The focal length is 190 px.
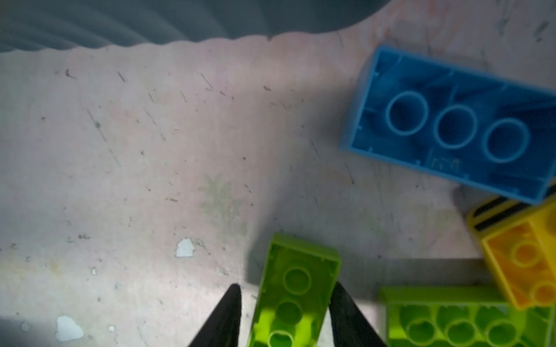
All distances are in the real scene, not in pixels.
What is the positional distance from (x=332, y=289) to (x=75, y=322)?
15.9cm

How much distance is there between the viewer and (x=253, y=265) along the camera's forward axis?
101 mm

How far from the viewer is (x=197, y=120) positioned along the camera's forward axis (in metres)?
0.093

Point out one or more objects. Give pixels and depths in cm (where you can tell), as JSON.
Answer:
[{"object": "blue brick", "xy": [451, 126], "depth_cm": 6.9}, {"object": "bench", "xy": [151, 180], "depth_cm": 10.0}, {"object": "green brick", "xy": [296, 288], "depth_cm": 8.6}, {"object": "yellow brick", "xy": [523, 255]}]

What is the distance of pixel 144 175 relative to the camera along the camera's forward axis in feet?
0.329

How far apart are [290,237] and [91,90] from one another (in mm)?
119

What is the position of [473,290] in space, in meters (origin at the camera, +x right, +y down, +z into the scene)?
(0.086, 0.046, 0.088)

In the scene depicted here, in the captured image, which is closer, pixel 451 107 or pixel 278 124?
pixel 451 107

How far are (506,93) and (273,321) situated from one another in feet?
0.384

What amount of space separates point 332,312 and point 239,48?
0.114 m

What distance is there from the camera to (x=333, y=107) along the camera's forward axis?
8.5 centimetres

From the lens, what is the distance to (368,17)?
0.079 m

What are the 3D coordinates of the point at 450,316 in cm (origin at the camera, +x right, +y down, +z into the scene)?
(7.3, 5.5, 8.5)

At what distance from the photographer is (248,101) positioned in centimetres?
8.9

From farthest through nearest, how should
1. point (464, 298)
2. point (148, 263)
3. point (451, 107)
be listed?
point (148, 263)
point (464, 298)
point (451, 107)

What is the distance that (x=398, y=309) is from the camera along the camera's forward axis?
0.294 feet

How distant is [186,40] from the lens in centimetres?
8.8

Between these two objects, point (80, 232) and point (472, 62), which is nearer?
point (472, 62)
